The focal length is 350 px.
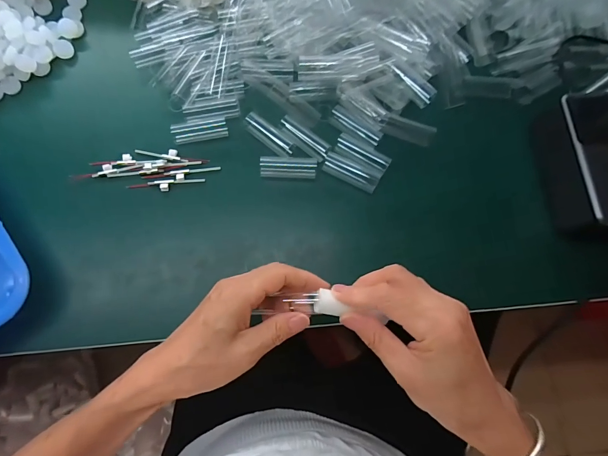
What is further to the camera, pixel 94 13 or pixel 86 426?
pixel 94 13

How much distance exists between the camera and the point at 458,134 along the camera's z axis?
1.396ft

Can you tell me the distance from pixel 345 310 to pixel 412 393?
7.3 centimetres

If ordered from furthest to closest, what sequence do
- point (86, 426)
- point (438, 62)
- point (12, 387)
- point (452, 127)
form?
point (12, 387) > point (452, 127) > point (438, 62) > point (86, 426)

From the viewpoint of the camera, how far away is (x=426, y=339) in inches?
9.33

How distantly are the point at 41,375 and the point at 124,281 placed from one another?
28.90 inches

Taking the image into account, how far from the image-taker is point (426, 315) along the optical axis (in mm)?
235

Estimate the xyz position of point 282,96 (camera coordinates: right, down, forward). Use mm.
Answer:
(-24, -138, 367)

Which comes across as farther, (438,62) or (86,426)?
(438,62)

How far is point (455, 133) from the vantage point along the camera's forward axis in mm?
427

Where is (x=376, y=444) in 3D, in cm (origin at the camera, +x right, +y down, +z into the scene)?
(8.0, 24.8, 40.8)

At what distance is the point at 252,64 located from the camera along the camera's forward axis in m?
0.364

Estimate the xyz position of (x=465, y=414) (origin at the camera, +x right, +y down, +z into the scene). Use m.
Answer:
(0.106, 0.124, 0.243)

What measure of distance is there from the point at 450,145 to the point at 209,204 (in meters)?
0.292

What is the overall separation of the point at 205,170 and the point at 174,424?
36.8 cm

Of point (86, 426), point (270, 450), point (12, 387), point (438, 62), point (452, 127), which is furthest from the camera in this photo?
point (12, 387)

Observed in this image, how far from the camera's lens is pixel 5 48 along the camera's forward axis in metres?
0.359

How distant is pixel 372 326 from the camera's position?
268mm

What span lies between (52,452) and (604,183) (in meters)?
0.484

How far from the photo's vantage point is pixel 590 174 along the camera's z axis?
33.1cm

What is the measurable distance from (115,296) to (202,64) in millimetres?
255

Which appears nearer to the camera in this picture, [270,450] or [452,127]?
[270,450]

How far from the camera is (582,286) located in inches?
14.63
